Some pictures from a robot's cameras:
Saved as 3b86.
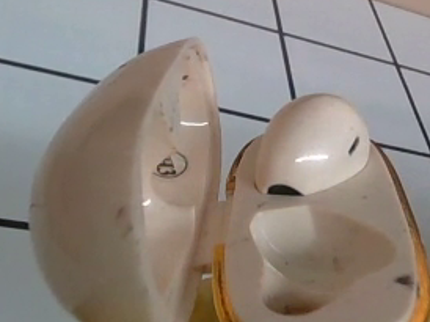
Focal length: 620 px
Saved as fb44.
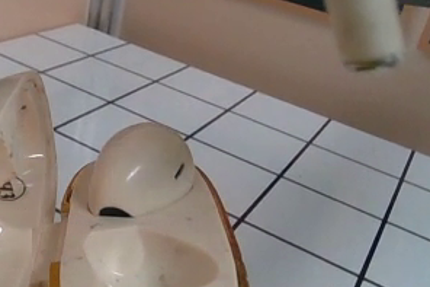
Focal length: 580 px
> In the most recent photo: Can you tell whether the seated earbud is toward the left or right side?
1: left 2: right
1: left
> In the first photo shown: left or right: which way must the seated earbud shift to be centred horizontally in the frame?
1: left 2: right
1: left
